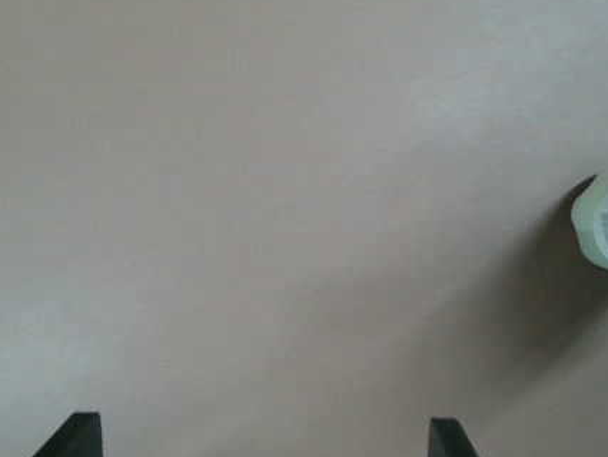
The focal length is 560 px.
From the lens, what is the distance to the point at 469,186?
36.8 cm

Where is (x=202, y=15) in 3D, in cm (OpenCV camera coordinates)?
(-6.7, -14.1, 36.7)

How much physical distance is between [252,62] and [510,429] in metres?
0.295

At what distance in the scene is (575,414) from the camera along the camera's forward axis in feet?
1.192

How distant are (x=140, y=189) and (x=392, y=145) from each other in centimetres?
16.8

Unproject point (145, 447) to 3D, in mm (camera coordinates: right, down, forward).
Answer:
(-103, 142, 354)

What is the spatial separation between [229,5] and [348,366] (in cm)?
25.0

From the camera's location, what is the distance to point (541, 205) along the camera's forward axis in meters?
0.368

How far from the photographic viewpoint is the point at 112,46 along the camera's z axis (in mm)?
365

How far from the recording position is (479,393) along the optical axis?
0.362 m

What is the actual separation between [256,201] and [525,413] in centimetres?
22.5

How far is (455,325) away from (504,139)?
0.418 feet

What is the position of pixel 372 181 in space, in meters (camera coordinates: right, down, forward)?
(0.045, -0.031, 0.366)

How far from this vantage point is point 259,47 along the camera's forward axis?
368mm

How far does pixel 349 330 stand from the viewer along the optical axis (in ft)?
1.185

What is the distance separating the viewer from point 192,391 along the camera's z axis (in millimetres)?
357

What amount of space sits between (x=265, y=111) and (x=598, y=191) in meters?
0.214

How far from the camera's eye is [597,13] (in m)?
0.375
